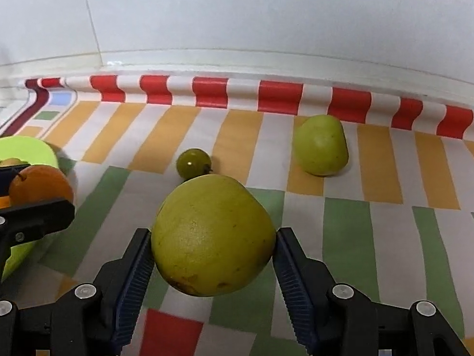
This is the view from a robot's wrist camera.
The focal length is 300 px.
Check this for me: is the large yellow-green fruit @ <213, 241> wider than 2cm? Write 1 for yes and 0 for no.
1
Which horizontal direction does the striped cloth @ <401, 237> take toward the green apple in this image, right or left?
left
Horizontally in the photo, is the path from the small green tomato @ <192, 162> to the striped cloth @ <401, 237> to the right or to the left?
right
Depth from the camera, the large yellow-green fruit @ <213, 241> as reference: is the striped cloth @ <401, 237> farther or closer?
farther
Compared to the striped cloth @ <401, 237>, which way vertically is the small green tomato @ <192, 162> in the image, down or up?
up
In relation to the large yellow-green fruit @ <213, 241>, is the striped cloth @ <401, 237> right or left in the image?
right
